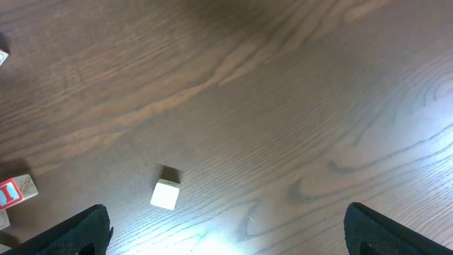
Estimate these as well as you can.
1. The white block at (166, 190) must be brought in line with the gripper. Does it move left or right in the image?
right
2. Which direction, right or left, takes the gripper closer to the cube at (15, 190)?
left
